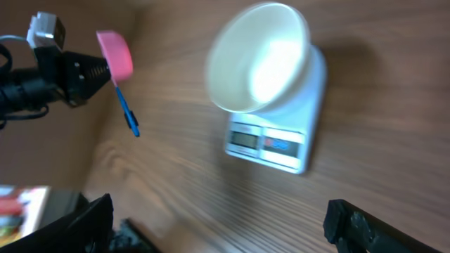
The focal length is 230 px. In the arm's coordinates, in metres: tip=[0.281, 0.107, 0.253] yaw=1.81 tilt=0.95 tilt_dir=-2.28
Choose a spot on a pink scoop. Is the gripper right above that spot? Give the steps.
Pink scoop: at (119, 55)
Where the gripper would land: (354, 200)
Error right in the picture ≈ -0.234 m
Error up in the picture ≈ 0.199 m
Picture right, in the arm's axes = (cos(yaw), sin(yaw)) = (cos(1.81), sin(1.81)) = (-0.237, 0.972)
Picture up, in the arm's axes = (-sin(yaw), cos(yaw)) = (-0.972, -0.237)
Move = error right × picture right + error up × picture up = -0.234 × (-0.237, 0.972) + 0.199 × (-0.972, -0.237) = (-0.138, -0.275) m
Goal = tip + move = (0.281, 0.107) + (-0.138, -0.275) = (0.143, -0.168) m
Length of the move = √((-0.138)² + (-0.275)²) = 0.308 m
Lined up (within 0.02 m)? 0.308 ≥ 0.02, so no
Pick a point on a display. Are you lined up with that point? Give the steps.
Display: at (244, 140)
Where the gripper would land: (354, 200)
Error right in the picture ≈ -0.160 m
Error up in the picture ≈ 0.101 m
Picture right, in the arm's axes = (cos(yaw), sin(yaw)) = (cos(1.81), sin(1.81)) = (-0.237, 0.972)
Picture up, in the arm's axes = (-sin(yaw), cos(yaw)) = (-0.972, -0.237)
Move = error right × picture right + error up × picture up = -0.160 × (-0.237, 0.972) + 0.101 × (-0.972, -0.237) = (-0.060, -0.179) m
Goal = tip + move = (0.281, 0.107) + (-0.060, -0.179) = (0.221, -0.072) m
Length of the move = √((-0.060)² + (-0.179)²) = 0.189 m
Lined up (within 0.02 m)? 0.189 ≥ 0.02, so no
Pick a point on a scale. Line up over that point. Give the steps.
Scale: at (269, 137)
Where the gripper would land: (354, 200)
Error right in the picture ≈ -0.107 m
Error up in the picture ≈ 0.096 m
Picture right, in the arm's axes = (cos(yaw), sin(yaw)) = (cos(1.81), sin(1.81)) = (-0.237, 0.972)
Picture up, in the arm's axes = (-sin(yaw), cos(yaw)) = (-0.972, -0.237)
Move = error right × picture right + error up × picture up = -0.107 × (-0.237, 0.972) + 0.096 × (-0.972, -0.237) = (-0.068, -0.127) m
Goal = tip + move = (0.281, 0.107) + (-0.068, -0.127) = (0.213, -0.020) m
Length of the move = √((-0.068)² + (-0.127)²) = 0.144 m
Lined up to begin with (within 0.02 m)? 0.144 ≥ 0.02, so no
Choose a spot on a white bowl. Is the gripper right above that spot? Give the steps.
White bowl: at (260, 50)
Where the gripper would land: (354, 200)
Error right in the picture ≈ -0.104 m
Error up in the picture ≈ 0.249 m
Picture right, in the arm's axes = (cos(yaw), sin(yaw)) = (cos(1.81), sin(1.81)) = (-0.237, 0.972)
Picture up, in the arm's axes = (-sin(yaw), cos(yaw)) = (-0.972, -0.237)
Move = error right × picture right + error up × picture up = -0.104 × (-0.237, 0.972) + 0.249 × (-0.972, -0.237) = (-0.217, -0.160) m
Goal = tip + move = (0.281, 0.107) + (-0.217, -0.160) = (0.064, -0.053) m
Length of the move = √((-0.217)² + (-0.160)²) = 0.270 m
Lined up (within 0.02 m)? 0.270 ≥ 0.02, so no
